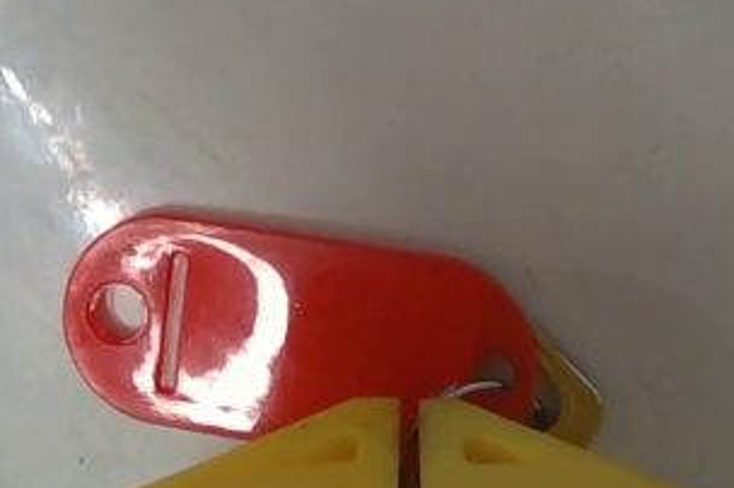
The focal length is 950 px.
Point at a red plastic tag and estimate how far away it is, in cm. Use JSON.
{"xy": [264, 324], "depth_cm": 9.5}
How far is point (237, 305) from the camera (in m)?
0.095
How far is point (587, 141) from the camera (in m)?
0.094
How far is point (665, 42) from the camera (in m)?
0.092
